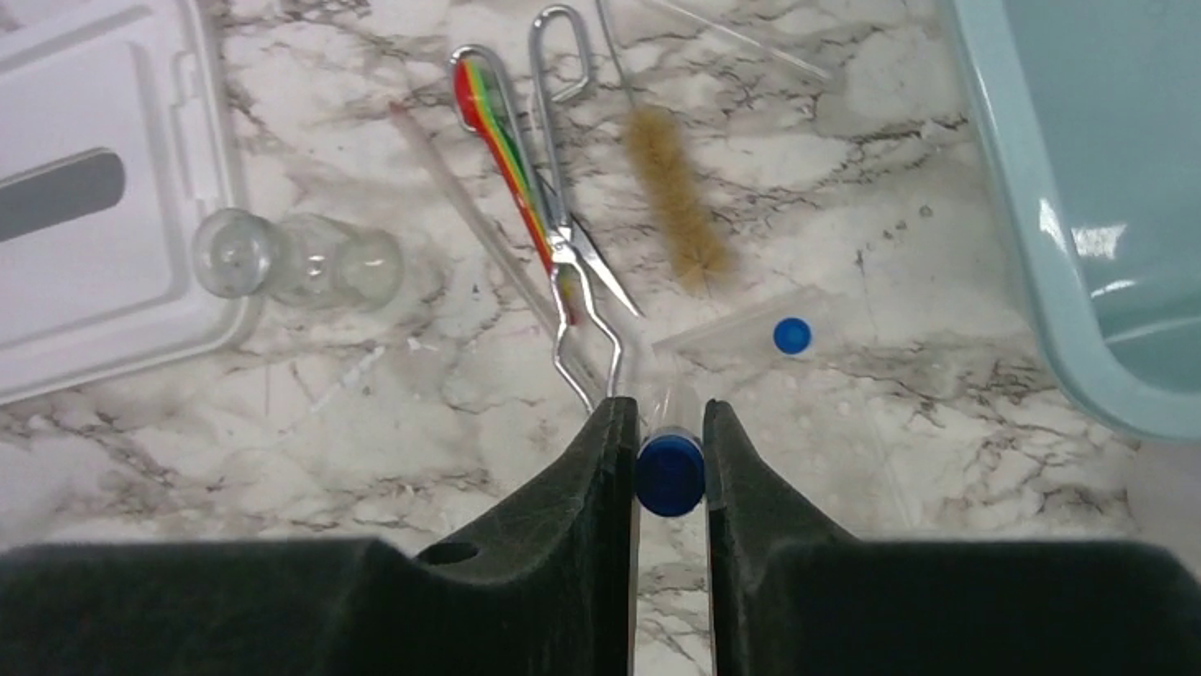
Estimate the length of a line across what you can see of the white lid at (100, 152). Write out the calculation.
Actual size: about 21.0 cm
Endpoints: (82, 7), (129, 370)
Size in the image = sqrt((129 - 82)^2 + (370 - 7)^2) = 366 px
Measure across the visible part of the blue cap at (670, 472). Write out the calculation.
Actual size: about 1.6 cm
Endpoints: (670, 433), (670, 516)
Size in the image = 516 - 433 = 83 px
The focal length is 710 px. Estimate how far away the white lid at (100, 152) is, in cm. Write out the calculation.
Distance from the camera = focal length * actual size / size in the image = 710 * 21.0 / 366 = 40.7 cm
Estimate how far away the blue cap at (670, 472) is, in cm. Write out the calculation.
Distance from the camera = focal length * actual size / size in the image = 710 * 1.6 / 83 = 13.7 cm
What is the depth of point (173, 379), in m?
0.411
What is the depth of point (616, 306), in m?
0.350
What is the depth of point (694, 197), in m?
0.324
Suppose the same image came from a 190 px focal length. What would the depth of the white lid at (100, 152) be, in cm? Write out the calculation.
Distance from the camera = focal length * actual size / size in the image = 190 * 21.0 / 366 = 10.9 cm
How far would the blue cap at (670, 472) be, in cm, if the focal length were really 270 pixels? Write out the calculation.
Distance from the camera = focal length * actual size / size in the image = 270 * 1.6 / 83 = 5.2 cm
